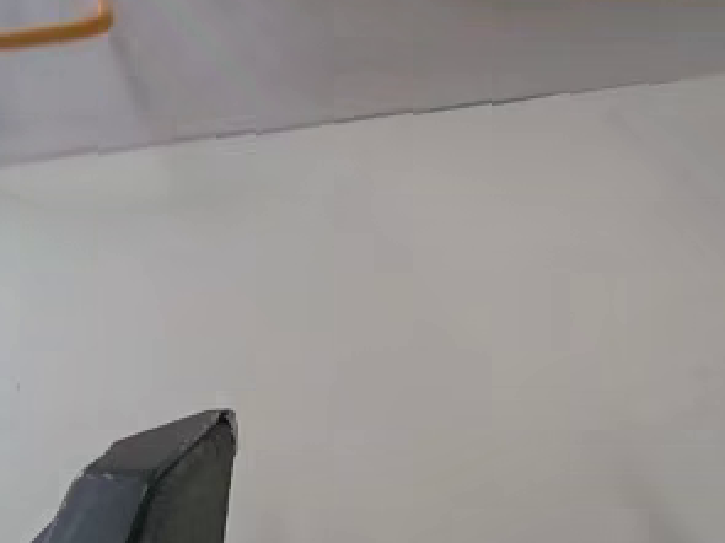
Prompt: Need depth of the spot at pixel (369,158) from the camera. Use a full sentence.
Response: The spot at pixel (369,158) sits 22.8 centimeters from the camera.

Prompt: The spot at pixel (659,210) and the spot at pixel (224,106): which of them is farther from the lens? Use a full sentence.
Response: For the spot at pixel (659,210) versus the spot at pixel (224,106), the deeper object is the spot at pixel (224,106).

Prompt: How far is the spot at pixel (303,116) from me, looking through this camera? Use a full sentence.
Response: The distance from the camera to the spot at pixel (303,116) comes out to 24.2 centimeters.

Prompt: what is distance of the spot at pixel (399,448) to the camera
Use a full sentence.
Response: From where the picture was taken, the spot at pixel (399,448) is about 15.5 centimeters away.

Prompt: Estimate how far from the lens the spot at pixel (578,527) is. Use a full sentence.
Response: The camera sees the spot at pixel (578,527) at a depth of 14.2 centimeters.

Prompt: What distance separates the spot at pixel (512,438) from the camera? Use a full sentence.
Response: The distance from the camera to the spot at pixel (512,438) comes out to 15.7 centimeters.

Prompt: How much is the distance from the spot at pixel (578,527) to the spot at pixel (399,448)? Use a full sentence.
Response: The real-world distance between the spot at pixel (578,527) and the spot at pixel (399,448) is approximately 3.1 centimeters.

